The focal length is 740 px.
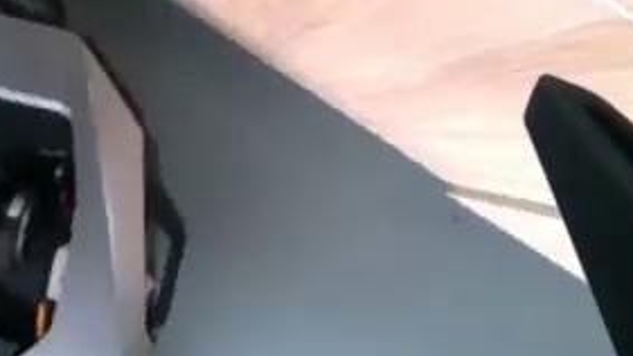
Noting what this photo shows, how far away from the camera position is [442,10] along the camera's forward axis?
1.345ft

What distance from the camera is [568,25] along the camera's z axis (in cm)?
34.2

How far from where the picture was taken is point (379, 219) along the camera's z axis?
1.105 metres

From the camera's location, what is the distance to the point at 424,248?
1120mm

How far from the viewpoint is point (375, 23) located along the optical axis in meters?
0.506

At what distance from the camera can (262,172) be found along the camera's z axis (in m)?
1.065

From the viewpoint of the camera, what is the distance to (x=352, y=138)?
3.627 ft

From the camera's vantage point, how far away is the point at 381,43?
0.545 metres

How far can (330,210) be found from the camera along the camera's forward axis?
108.8 cm
